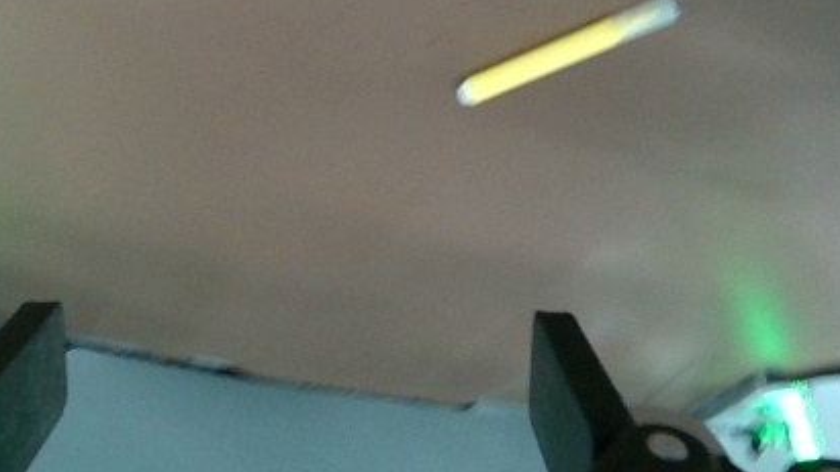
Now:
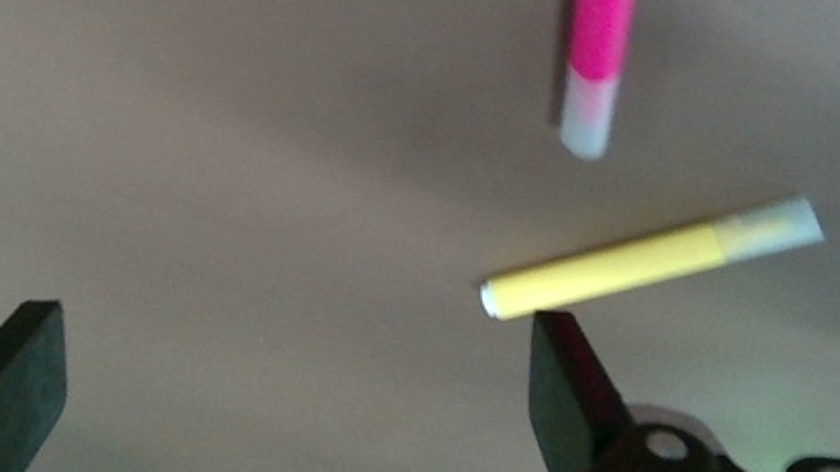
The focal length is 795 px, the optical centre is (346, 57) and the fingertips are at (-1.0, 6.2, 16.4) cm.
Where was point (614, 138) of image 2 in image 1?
out of view
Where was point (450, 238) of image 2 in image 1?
[433, 48]
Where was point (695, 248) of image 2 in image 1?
[600, 36]
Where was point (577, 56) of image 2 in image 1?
out of view
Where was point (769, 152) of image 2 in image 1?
out of view
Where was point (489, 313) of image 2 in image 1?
[467, 104]
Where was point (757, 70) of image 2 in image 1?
out of view
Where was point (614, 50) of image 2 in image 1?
out of view
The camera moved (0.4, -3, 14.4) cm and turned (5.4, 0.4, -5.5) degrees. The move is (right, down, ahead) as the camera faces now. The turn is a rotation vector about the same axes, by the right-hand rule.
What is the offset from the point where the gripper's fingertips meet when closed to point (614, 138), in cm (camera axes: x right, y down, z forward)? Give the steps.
Match in image 1: out of view, so can't triangulate
Depth ≈ 27.7 cm
Right of the camera = (x - centre x) × depth / focal length = (614 - 346) × 27.7 / 795 = 9.3 cm
Down from the camera = (y - centre y) × depth / focal length = (138 - 57) × 27.7 / 795 = 2.8 cm
From the fingertips = (right, down, depth) - fingertips = (9.3, 2.8, 27.7) - (-1.0, 6.2, 16.4) = (10.3, -3.4, 11.3) cm
Is that point where the fingertips would close? no
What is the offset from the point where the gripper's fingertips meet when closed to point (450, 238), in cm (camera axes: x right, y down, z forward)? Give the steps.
Match in image 1: (433, 48)
Lens distortion: small
Corrected for the turn = (433, 48) rotated by (-5.4, -0.4, 5.5) degrees = (425, 131)
Disparity in y = 131 - 238 = -107 px
Pixels from centre = 131 - 57 = 74 px
Depth = (focal length × move down - pixels from centre × move ahead) / disparity = (795 × (-3) - 74 × 14.4) / (-107) = (-2385 - 1065.6) / (-107) = -3450.6 / (-107) = 32.2 cm
Right of the camera = (x - centre x) × depth / focal length = (450 - 346) × 32.2 / 795 = 4.2 cm
Down from the camera = (y - centre y) × depth / focal length = (238 - 57) × 32.2 / 795 = 7.3 cm
From the fingertips = (right, down, depth) - fingertips = (4.2, 7.3, 32.2) - (-1.0, 6.2, 16.4) = (5.2, 1.1, 15.8) cm
Is that point where the fingertips would close? no
